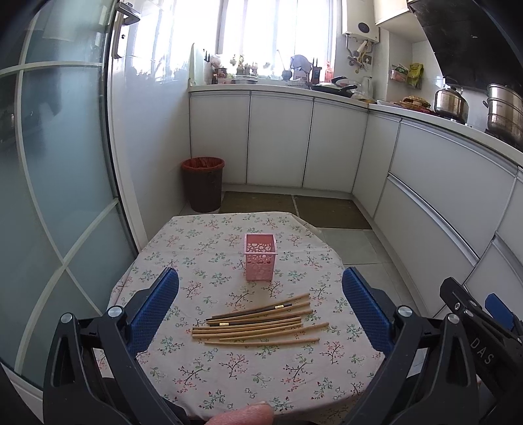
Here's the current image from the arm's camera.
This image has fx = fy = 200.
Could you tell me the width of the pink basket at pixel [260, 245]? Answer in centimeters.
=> 6.6
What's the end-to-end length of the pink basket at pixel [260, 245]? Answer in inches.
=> 4.6
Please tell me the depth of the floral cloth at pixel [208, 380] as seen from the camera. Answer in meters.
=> 0.268
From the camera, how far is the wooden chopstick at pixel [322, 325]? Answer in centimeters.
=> 38.4
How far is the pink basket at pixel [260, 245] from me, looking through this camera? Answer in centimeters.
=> 50.9
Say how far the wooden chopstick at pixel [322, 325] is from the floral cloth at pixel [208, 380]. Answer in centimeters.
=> 26.7
